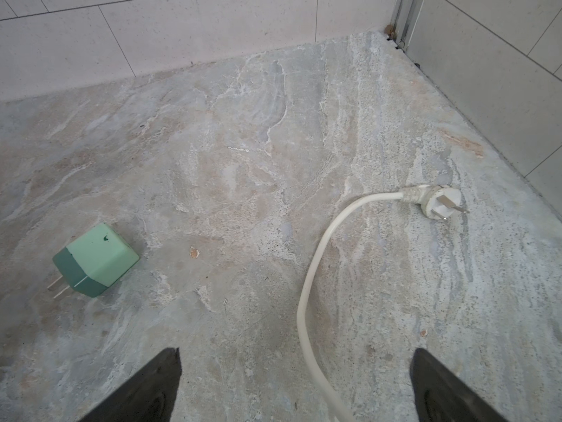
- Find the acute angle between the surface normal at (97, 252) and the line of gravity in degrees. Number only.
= 4
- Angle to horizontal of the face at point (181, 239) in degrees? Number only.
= 0
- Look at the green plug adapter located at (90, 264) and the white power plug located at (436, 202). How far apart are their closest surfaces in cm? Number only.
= 24.5
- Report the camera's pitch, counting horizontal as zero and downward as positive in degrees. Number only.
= 56
